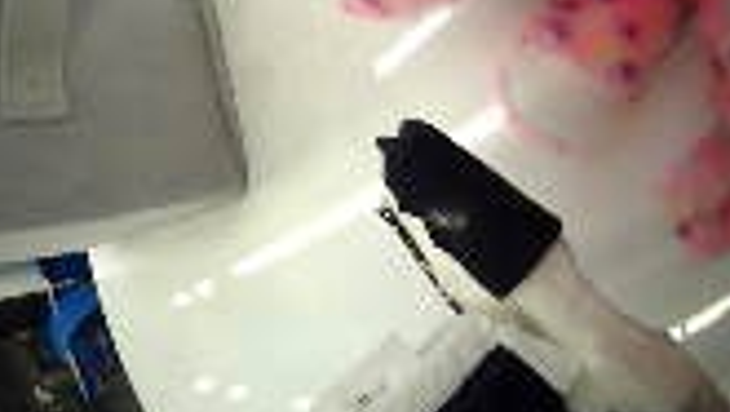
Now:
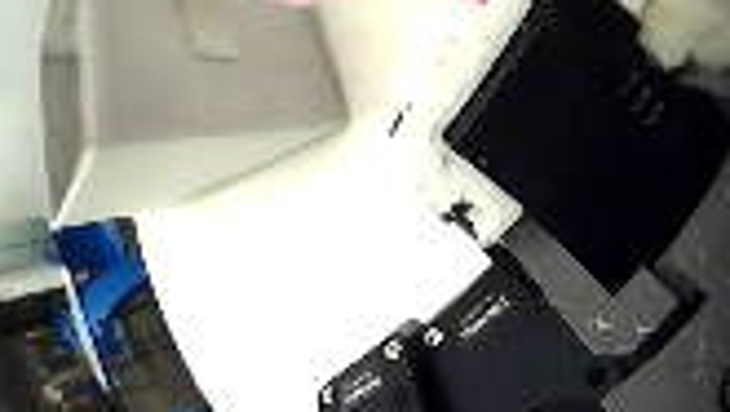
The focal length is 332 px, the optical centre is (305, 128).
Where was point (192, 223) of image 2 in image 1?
[126, 264]
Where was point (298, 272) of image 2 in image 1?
[213, 347]
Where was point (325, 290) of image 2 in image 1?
[238, 374]
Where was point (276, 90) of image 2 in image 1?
[124, 159]
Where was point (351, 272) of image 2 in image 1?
[261, 366]
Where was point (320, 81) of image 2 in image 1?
[206, 137]
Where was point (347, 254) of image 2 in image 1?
[255, 345]
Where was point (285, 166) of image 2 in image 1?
[193, 226]
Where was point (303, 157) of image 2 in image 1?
[208, 220]
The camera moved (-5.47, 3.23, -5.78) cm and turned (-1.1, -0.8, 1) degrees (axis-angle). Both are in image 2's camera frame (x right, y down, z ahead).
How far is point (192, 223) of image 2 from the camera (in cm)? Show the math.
Same point in image 1: (126, 264)
Lens distortion: too large to triangulate
Depth ≈ 40.0 cm
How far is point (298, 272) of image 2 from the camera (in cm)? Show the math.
Same point in image 1: (213, 347)
Lens distortion: too large to triangulate
Depth ≈ 27.0 cm
